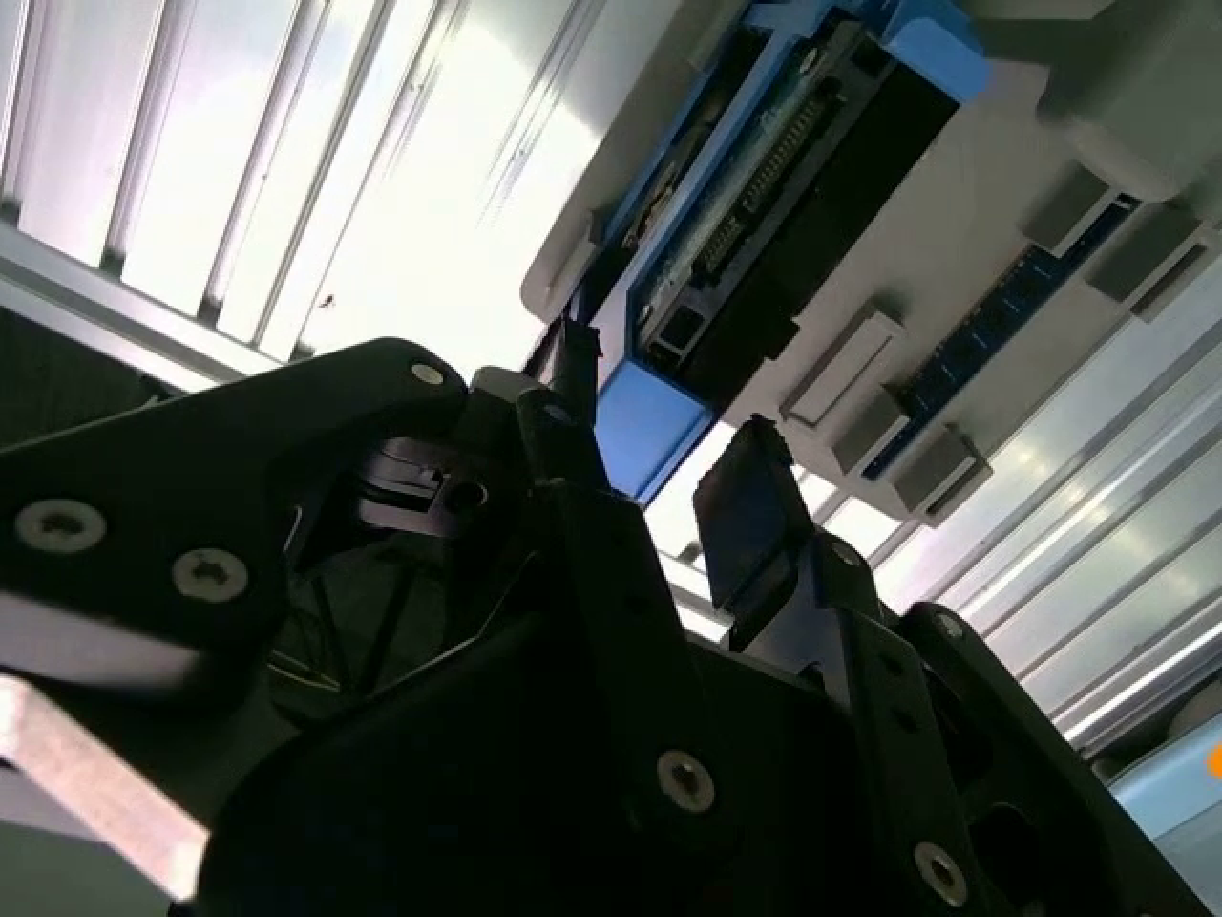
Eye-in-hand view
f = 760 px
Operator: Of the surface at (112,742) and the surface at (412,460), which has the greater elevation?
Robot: surface at (112,742)
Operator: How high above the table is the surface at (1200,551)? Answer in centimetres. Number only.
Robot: 0.0
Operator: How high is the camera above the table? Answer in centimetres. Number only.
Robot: 29.5
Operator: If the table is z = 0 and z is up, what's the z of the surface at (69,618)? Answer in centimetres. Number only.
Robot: 25.3
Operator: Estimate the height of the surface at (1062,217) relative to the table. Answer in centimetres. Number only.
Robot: 2.4
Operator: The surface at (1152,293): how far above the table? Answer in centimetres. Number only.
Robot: 3.1
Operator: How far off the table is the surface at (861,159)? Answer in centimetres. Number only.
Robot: 15.8
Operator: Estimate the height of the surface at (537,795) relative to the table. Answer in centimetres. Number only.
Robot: 25.4
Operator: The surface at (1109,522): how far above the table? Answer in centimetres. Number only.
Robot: 0.0
